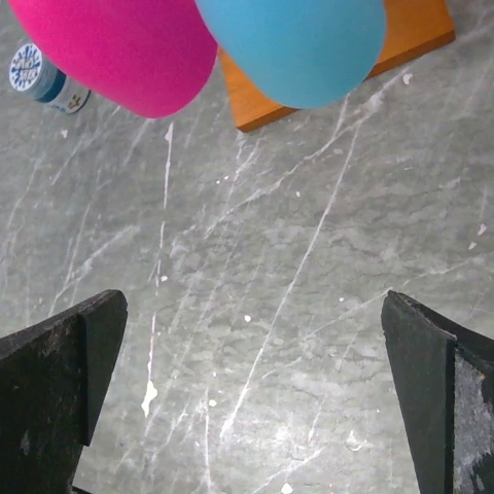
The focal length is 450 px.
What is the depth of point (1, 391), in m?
0.083
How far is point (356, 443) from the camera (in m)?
0.383
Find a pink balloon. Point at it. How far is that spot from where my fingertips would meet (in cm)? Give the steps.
Where the fingertips would meet: at (253, 301), depth: about 14.9 cm
Pink balloon: at (133, 46), depth: about 22.6 cm
Ahead = object depth - fingertip depth = 22.6 - 14.9 = 7.7 cm
Right of the fingertips: about -6.4 cm
Down from the fingertips: about -11.9 cm
Total distance = sqrt(ahead^2 + right^2 + down^2) = sqrt(7.7^2 + (-6.4)^2 + (-11.9)^2) = 15.6 cm
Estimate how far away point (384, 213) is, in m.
0.391
